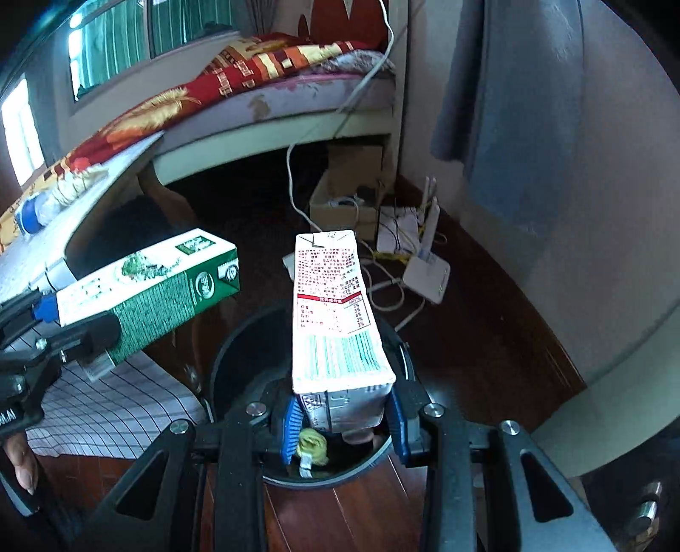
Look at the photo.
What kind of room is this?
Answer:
It looks like a bedroom, with a bed by the window.
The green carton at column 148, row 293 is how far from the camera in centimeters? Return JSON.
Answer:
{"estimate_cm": 11.4}
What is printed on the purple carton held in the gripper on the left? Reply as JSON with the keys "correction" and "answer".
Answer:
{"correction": "The carton in the left gripper is green and white, not purple.", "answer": "A green leafy design on a white panel, with white markings on the green side."}
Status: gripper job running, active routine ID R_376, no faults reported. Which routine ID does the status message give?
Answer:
R_376
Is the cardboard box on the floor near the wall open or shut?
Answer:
open
